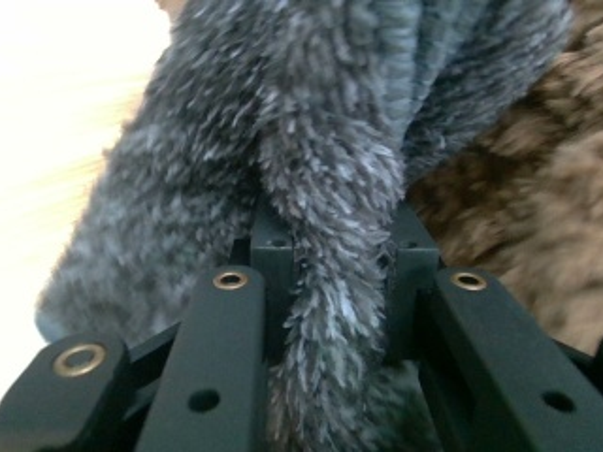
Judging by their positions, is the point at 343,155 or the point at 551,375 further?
the point at 343,155

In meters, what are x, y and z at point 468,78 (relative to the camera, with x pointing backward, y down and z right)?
(-0.106, -0.038, 0.043)

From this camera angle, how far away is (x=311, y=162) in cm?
8.0

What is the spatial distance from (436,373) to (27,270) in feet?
0.381

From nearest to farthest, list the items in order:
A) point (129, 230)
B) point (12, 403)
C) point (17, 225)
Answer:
point (12, 403), point (129, 230), point (17, 225)

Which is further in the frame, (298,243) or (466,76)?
(466,76)

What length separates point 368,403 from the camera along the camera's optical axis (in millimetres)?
76

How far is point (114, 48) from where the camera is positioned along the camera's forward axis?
163mm

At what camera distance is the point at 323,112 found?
79 mm

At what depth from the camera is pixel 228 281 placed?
0.250ft

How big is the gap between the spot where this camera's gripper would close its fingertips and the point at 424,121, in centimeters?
3.8

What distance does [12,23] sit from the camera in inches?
6.20

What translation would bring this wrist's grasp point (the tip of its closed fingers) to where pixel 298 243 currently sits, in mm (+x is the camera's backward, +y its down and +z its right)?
(27, 8, -5)

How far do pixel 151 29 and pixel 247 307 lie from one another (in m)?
0.152

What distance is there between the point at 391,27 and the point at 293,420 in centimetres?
8.2

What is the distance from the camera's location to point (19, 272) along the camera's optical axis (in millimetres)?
119

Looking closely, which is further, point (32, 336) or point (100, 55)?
point (100, 55)

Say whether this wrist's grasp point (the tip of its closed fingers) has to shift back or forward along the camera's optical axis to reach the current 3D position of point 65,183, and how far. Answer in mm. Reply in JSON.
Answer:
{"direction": "forward", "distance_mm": 26}

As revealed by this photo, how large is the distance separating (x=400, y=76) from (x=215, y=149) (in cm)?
4.3

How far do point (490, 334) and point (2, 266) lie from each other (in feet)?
0.426

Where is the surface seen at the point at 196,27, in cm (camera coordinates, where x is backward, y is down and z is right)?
(-8.7, -4.2, -2.2)

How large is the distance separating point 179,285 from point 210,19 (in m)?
0.059

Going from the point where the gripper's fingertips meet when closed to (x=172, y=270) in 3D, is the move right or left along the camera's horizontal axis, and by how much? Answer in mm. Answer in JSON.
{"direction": "left", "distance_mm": 35}

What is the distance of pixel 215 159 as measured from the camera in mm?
91

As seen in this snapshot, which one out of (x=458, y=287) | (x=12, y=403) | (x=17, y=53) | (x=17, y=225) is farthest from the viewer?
(x=17, y=53)

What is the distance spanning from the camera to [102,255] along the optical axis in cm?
9.6

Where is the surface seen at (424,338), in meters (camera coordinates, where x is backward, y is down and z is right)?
(-0.077, 0.021, 0.023)
